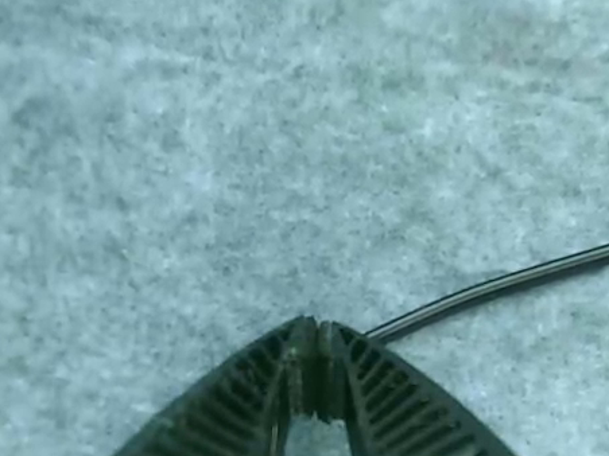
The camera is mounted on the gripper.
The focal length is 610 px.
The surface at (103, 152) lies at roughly 13.6cm from the camera.
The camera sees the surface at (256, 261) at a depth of 13.1cm.
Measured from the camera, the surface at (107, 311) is 13.1cm away.
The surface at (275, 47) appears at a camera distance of 13.5cm.
